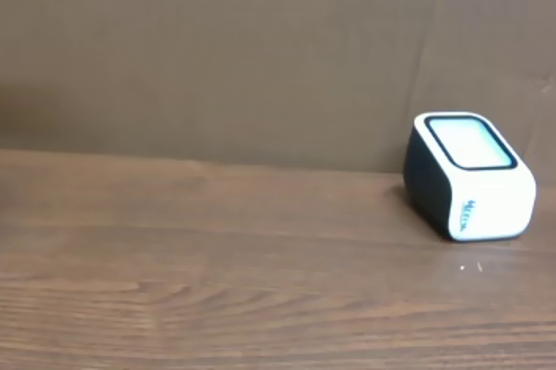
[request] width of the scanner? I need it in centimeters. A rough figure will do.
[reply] about 12 cm
